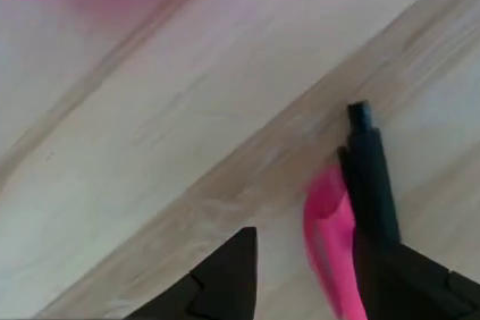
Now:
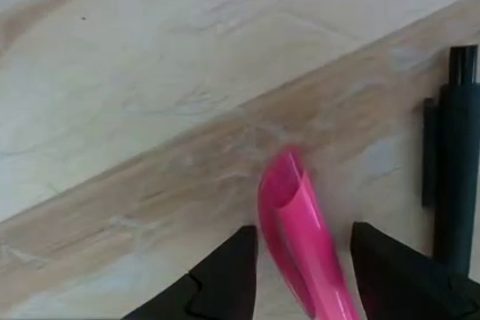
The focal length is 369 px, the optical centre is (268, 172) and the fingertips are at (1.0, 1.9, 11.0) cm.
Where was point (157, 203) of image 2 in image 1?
[141, 282]
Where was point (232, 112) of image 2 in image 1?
[179, 199]
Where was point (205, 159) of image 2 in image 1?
[169, 239]
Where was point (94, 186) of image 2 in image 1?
[90, 280]
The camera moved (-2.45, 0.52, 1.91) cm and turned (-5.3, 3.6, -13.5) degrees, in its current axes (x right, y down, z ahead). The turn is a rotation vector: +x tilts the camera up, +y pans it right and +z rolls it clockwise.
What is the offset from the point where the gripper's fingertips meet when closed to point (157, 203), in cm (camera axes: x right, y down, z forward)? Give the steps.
In image 1: (141, 282)
Lens distortion: small
With the camera's turn undone = (141, 282) rotated by (5.3, -3.6, 13.5) degrees = (99, 213)
Shift in x = 99 - 157 = -58 px
Pixels from centre = 99 - 268 = -169 px
Depth = (focal length * move right - pixels from centre * move ahead) / shift = (369 * (-2.45) - (-169) * 1.91) / (-58) = (-904.05 - (-322.79)) / (-58) = -581.26 / (-58) = 10.0 cm
Right of the camera = (x - centre x) * depth / focal length = (157 - 268) * 10.0 / 369 = -3.0 cm
Down from the camera = (y - centre y) * depth / focal length = (203 - 172) * 10.0 / 369 = 0.8 cm
Offset = (right, down, depth) - fingertips = (-3.0, 0.8, 10.0) - (1.0, 1.9, 11.0) = (-4.0, -1.1, -1.0) cm
Is that point where the fingertips would close? maybe
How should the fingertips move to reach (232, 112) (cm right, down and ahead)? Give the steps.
In image 1: (179, 199)
Lens distortion: small
With the camera's turn undone = (179, 199) rotated by (5.3, -3.6, 13.5) degrees = (154, 141)
Shift in x = 154 - 232 = -78 px
Pixels from centre = 154 - 268 = -114 px
Depth = (focal length * move right - pixels from centre * move ahead) / shift = (369 * (-2.45) - (-114) * 1.91) / (-78) = (-904.05 - (-217.74)) / (-78) = -686.31 / (-78) = 8.8 cm
Right of the camera = (x - centre x) * depth / focal length = (232 - 268) * 8.8 / 369 = -0.9 cm
Down from the camera = (y - centre y) * depth / focal length = (112 - 172) * 8.8 / 369 = -1.4 cm
Offset = (right, down, depth) - fingertips = (-0.9, -1.4, 8.8) - (1.0, 1.9, 11.0) = (-1.9, -3.3, -2.2) cm
Is that point where the fingertips would close? no
